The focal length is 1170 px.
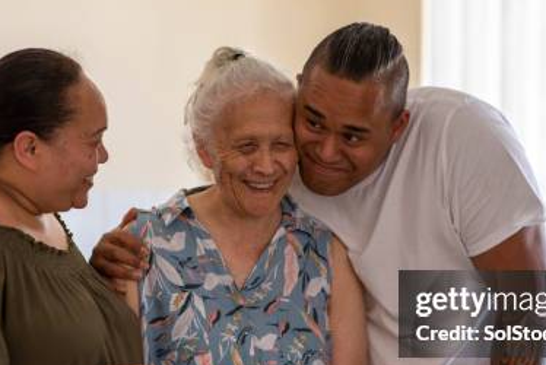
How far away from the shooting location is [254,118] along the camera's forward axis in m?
2.26

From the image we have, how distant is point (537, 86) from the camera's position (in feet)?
13.9

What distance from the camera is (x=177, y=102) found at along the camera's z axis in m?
4.39

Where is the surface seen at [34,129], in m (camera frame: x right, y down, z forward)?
(-0.39, -0.09, 1.94)

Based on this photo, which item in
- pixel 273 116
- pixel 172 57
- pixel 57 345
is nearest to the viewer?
pixel 57 345

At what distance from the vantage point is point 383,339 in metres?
2.41

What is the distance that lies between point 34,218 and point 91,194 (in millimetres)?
2116

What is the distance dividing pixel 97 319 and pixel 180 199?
0.47 metres

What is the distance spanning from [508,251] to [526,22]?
2.06 metres

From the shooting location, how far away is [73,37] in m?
4.14

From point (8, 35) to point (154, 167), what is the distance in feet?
2.33

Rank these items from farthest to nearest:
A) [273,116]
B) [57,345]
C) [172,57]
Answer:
[172,57], [273,116], [57,345]

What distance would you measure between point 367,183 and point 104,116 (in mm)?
655

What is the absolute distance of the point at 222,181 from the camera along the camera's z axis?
2321mm

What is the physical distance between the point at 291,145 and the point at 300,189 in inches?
8.1

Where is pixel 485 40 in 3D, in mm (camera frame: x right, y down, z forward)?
(796, -533, 4391)

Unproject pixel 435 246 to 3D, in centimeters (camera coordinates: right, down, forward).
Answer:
(34, 13, 243)

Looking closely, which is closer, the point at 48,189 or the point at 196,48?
the point at 48,189

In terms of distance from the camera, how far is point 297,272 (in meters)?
2.33

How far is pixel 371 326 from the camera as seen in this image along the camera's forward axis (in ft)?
7.98

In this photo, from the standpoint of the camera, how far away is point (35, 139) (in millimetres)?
1945

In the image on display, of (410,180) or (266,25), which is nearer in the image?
(410,180)

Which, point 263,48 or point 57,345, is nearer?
point 57,345
